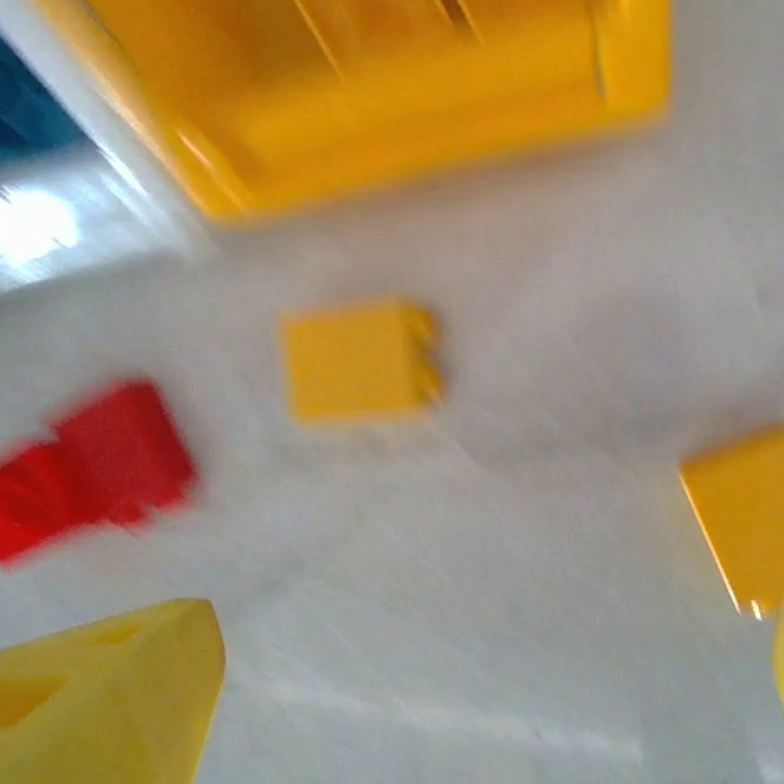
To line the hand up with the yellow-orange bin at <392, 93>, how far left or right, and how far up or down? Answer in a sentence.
The end effector points straight at the yellow-orange bin after shifting 2.3 cm to the left and 6.5 cm up.
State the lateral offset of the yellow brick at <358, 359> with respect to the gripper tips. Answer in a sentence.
The TCP must translate sideways to align with the yellow brick at <358, 359>, by 3.7 cm to the left.
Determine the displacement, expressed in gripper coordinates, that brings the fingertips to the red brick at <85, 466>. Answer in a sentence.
Using the gripper's own axes, the move from the fingertips to the red brick at <85, 466> is 12.7 cm to the left, 4.2 cm down and 10.4 cm forward.
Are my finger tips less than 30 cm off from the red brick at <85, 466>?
yep
